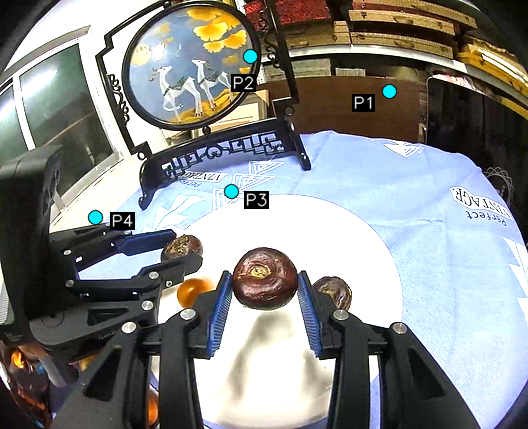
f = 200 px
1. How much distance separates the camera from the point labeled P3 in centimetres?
36.8 centimeters from the camera.
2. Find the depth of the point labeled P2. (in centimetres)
The depth is 28.6 centimeters.
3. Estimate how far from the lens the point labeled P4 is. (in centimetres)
I'd say 93.8 centimeters.
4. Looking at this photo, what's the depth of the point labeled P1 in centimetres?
Around 66.2 centimeters.
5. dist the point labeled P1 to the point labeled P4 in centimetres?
Roughly 176.1 centimeters.
